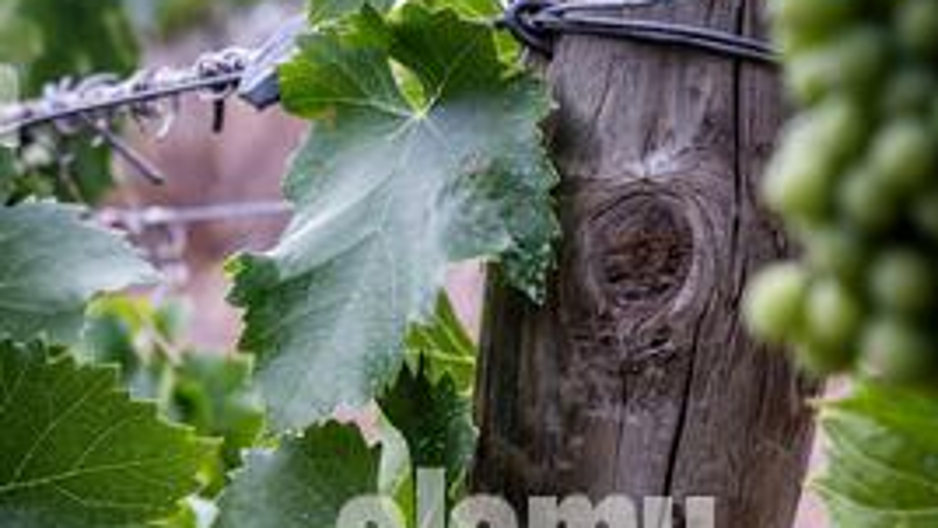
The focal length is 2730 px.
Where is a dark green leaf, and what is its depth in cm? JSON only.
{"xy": [393, 204], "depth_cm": 89.1}
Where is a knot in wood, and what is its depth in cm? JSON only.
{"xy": [642, 253], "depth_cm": 89.4}
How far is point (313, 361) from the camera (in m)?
0.889
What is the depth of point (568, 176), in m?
0.900
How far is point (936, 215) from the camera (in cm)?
59.2
